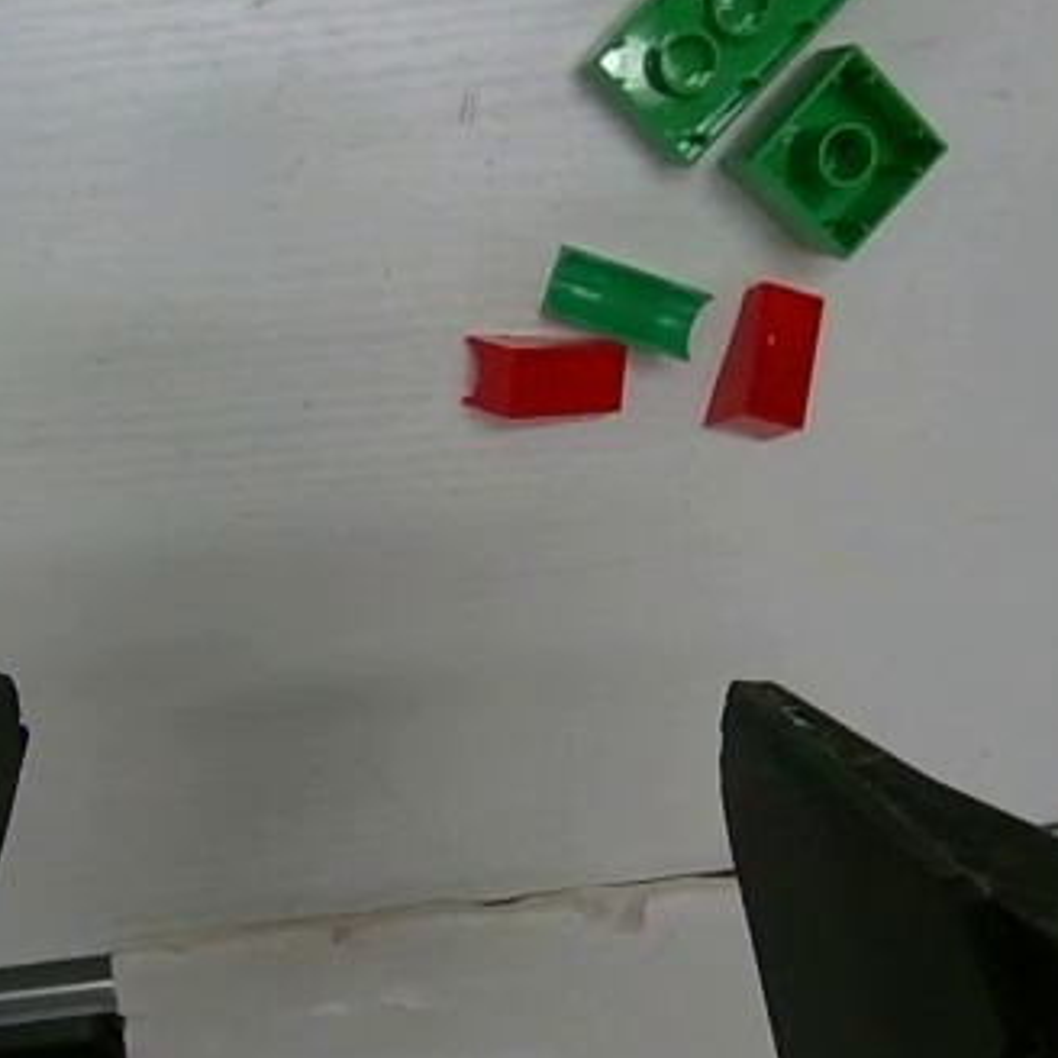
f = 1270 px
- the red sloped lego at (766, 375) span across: 0.7 in
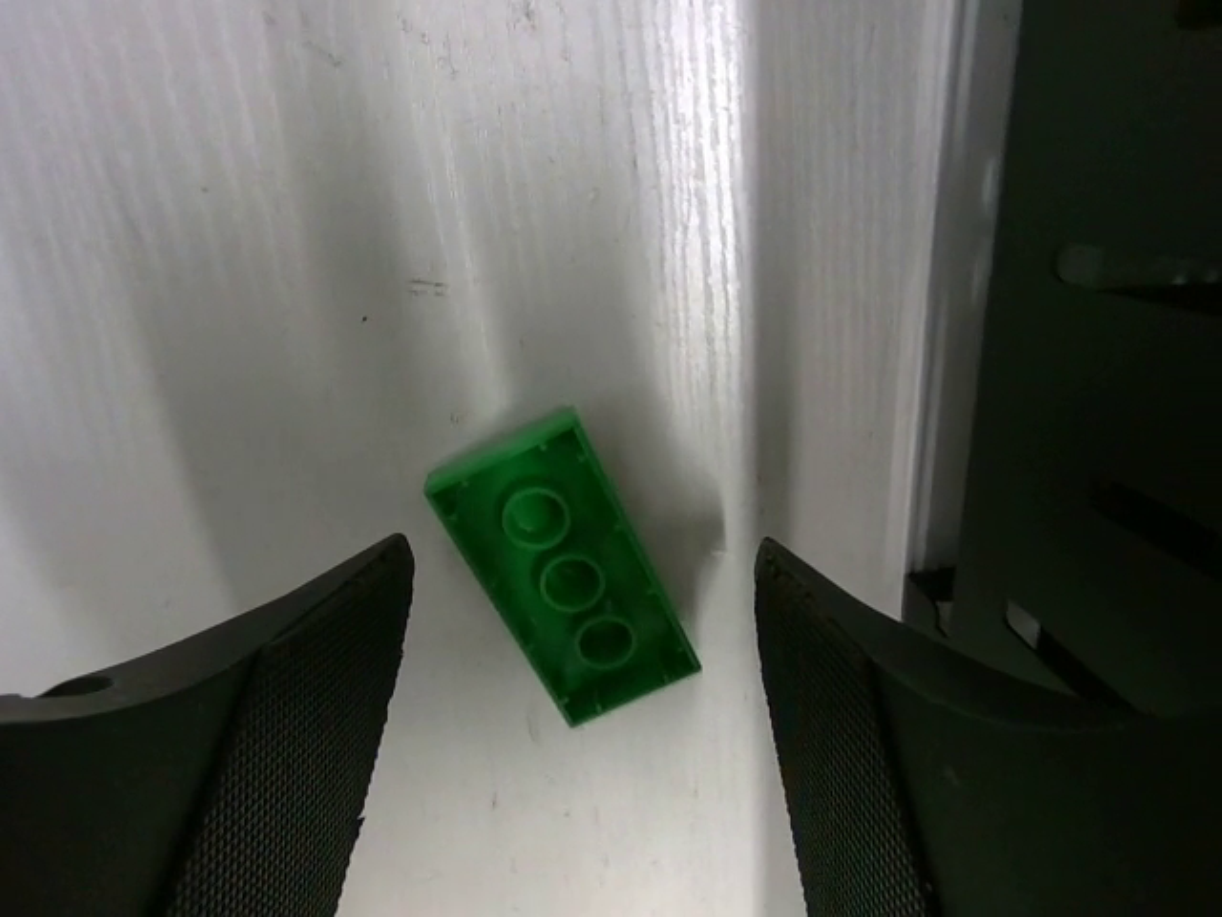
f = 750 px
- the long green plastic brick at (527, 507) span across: 1.2 in
